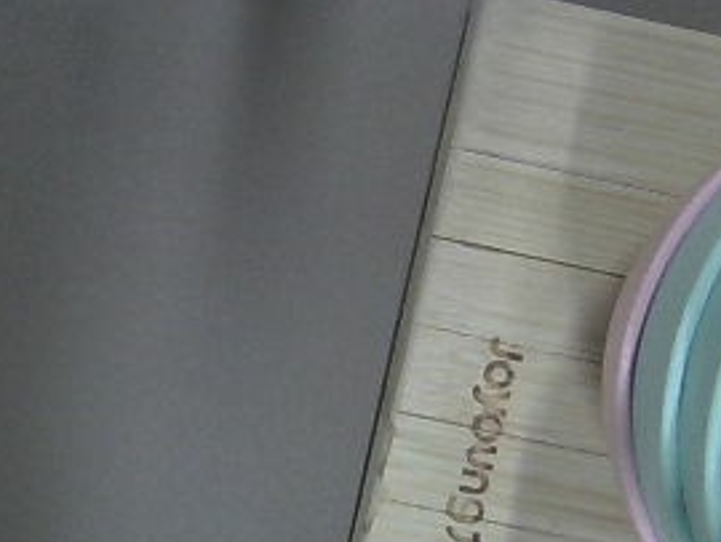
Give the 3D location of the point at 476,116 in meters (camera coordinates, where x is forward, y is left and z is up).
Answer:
(0.313, -0.028, 0.038)

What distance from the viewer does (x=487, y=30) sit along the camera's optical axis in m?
0.313

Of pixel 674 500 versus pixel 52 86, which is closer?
pixel 674 500

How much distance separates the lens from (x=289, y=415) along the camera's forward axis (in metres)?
0.326

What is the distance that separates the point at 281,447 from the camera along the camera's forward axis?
0.326 meters

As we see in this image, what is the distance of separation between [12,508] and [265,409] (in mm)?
72

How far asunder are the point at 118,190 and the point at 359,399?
3.29 inches

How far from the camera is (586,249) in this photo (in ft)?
1.042

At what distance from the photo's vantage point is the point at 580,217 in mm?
317

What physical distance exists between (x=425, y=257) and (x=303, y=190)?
0.037 m

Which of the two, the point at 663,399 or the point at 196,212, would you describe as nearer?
the point at 663,399

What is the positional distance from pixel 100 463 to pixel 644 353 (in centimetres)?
14.5

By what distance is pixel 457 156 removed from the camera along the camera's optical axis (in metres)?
0.313

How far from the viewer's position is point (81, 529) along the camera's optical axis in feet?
1.047

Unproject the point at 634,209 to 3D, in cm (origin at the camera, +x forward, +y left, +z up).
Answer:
(31.9, -6.7, 1.5)

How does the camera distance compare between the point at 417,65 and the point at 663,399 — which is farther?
the point at 417,65

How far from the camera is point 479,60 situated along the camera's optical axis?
1.027 ft

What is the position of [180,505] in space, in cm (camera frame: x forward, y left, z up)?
(32.3, 4.7, -6.2)

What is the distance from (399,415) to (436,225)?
0.159ft

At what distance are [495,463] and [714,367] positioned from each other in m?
0.103

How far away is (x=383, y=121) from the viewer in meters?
0.325
